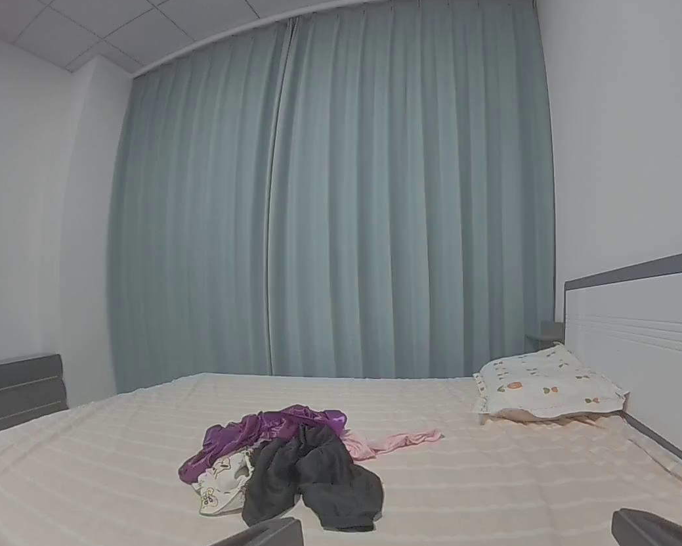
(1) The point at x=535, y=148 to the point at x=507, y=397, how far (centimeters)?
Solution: Roughly 156.0 cm in a straight line.
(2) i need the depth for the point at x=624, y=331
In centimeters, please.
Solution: It's 73.3 cm away.
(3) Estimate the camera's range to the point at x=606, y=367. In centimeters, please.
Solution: It's roughly 81.4 cm from the lens.
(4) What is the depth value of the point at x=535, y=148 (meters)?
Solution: 1.743 m from the camera.
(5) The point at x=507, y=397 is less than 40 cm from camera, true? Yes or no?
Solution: No
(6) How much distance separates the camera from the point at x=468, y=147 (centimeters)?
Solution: 188.9 cm from the camera.
